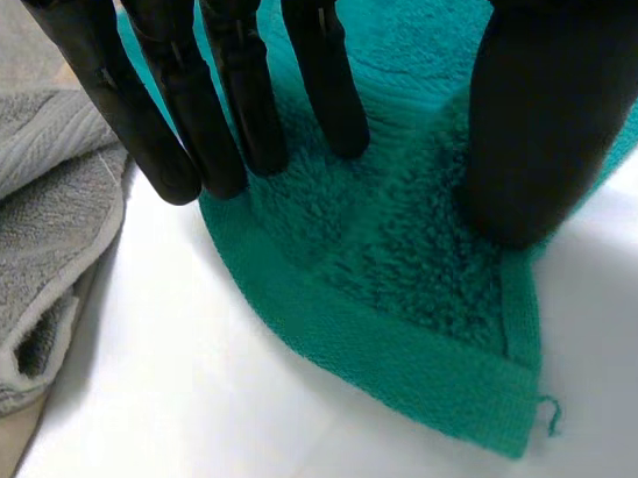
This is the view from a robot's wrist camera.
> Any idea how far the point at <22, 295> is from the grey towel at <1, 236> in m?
0.041 metres
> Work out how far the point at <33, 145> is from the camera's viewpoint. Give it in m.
0.207 metres
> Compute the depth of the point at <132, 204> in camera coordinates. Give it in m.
0.229 metres
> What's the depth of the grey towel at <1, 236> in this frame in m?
0.200 metres
